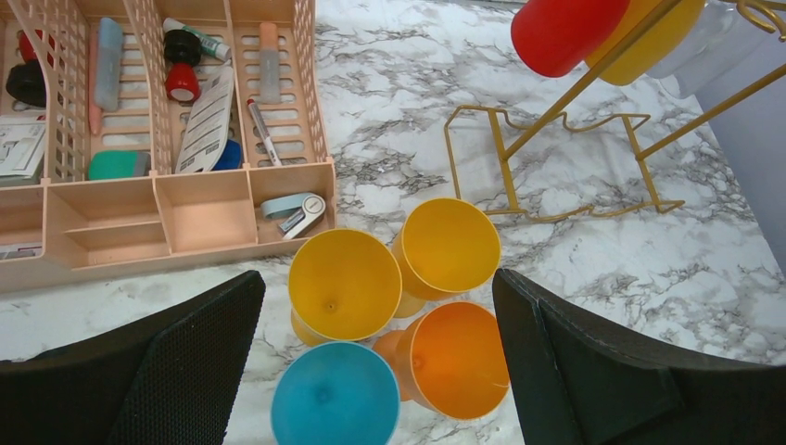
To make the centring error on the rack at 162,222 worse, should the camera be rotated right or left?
Right
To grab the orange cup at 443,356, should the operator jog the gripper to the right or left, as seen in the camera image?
Right
